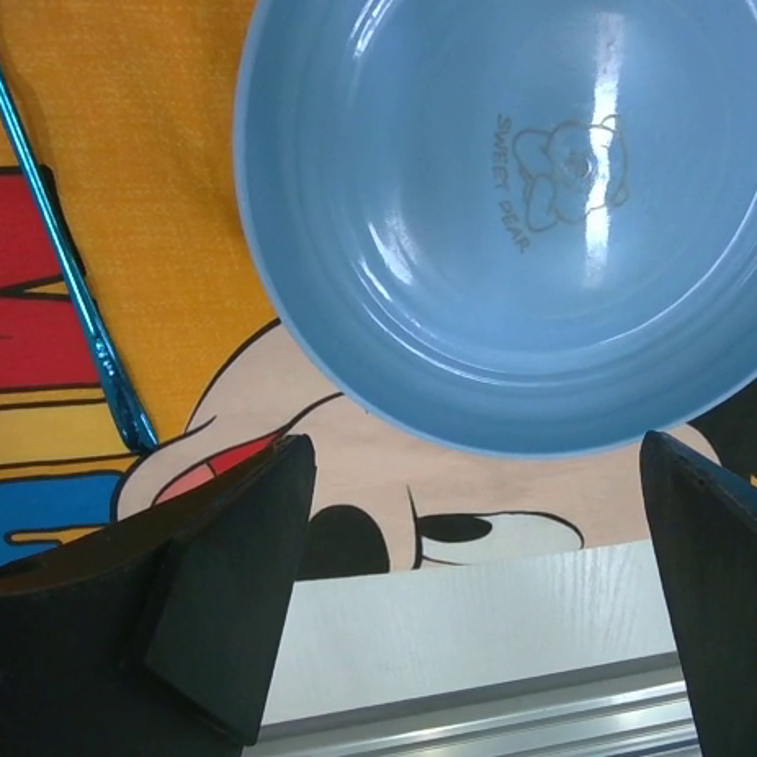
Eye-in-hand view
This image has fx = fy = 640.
**Question:** Looking at the gripper, is the bowl at (577, 187) off to its left or its right? Tell me briefly.
**Answer:** The bowl at (577, 187)? right.

**Question:** How far in the gripper's pointing direction does the bowl at (577, 187) lie beyond the fingertips? Tell me briefly.
**Answer:** Still 9.7 centimetres.

**Question:** Left or right: which way must the jaws travel to line up with the thin blue stick at (46, 218)? Tell me briefly.
**Answer:** Should be left.

**Question:** How far to go forward till I'm level with the thin blue stick at (46, 218)? Tell me briefly.
**Answer:** About 7.0 centimetres, forward only.

